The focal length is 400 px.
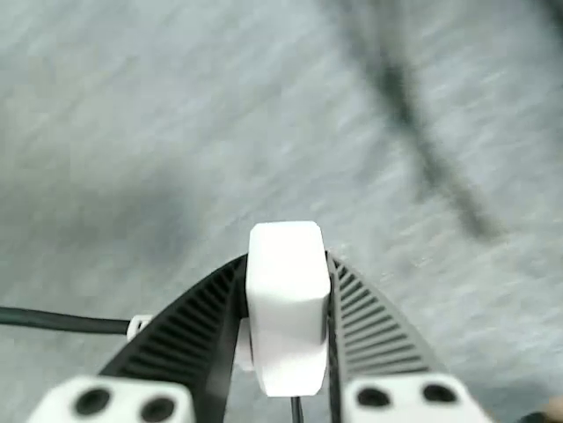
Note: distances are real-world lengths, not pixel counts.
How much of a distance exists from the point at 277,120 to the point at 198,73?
0.128ft

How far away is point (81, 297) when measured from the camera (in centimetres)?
22.3

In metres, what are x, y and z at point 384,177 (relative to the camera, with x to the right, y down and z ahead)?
(0.048, -0.016, 0.186)

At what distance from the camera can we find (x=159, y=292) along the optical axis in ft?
0.716

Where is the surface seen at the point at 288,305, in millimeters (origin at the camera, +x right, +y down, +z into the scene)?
(2, 26, 113)

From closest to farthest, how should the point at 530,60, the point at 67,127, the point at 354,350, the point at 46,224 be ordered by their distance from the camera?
the point at 354,350 < the point at 530,60 < the point at 67,127 < the point at 46,224

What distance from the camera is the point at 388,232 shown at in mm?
197

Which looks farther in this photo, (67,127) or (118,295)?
(118,295)

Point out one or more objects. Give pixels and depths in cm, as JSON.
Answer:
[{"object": "white plug", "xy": [283, 308], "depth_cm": 11.4}]

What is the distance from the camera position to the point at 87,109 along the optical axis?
0.180 metres

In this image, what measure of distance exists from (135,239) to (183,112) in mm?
72

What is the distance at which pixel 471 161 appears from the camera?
18.1cm

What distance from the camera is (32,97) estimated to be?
7.02 inches

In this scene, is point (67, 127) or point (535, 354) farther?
point (535, 354)

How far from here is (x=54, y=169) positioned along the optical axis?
19.2 cm

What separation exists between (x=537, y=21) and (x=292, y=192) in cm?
12.1

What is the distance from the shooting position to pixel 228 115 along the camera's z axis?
0.177 m

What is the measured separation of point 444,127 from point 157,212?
0.141 meters
